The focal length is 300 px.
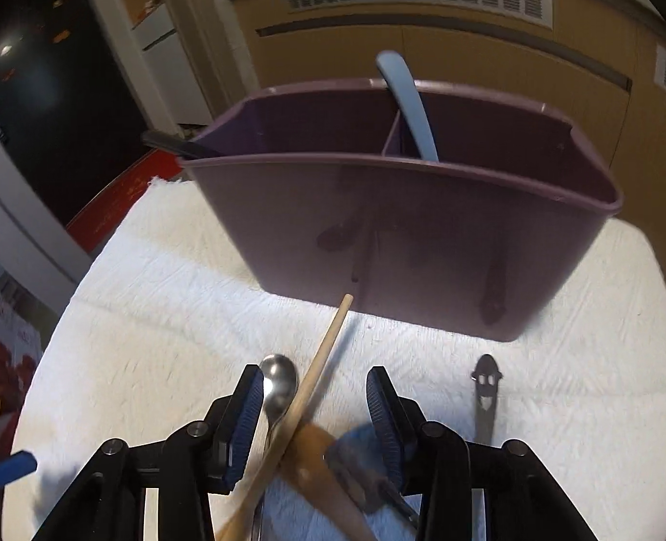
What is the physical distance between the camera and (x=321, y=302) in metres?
0.184

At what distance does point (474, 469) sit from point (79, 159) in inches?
95.13

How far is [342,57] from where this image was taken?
22.77 inches

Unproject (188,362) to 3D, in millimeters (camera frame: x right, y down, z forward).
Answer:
(-95, 60, 173)

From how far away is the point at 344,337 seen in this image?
169 millimetres

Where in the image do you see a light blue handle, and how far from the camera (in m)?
[409, 103], 0.128 m

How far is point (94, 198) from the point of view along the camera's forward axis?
1.639 metres

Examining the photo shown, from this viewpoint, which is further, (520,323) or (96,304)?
(96,304)

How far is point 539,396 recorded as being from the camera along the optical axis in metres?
0.126

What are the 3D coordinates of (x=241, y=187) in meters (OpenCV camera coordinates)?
(-0.038, -0.036, 0.120)

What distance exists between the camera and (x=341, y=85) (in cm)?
14.7

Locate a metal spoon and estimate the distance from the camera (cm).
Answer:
(277, 378), 15.2 cm

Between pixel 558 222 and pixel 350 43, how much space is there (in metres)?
0.678

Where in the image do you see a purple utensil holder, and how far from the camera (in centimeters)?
[409, 238], 11.4 centimeters

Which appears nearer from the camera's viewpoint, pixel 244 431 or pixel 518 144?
pixel 244 431

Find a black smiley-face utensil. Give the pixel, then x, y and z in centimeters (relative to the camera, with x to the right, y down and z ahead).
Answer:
[486,392], at (8.4, 6.3, 13.5)

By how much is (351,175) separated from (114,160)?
2.357 m

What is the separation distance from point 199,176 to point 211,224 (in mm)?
143

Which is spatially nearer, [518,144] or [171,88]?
[518,144]

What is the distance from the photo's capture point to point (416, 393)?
0.143 meters

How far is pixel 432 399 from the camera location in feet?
0.457

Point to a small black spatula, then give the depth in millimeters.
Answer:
[356,469], 119 millimeters

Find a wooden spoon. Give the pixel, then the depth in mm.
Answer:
(337, 488), 113 mm
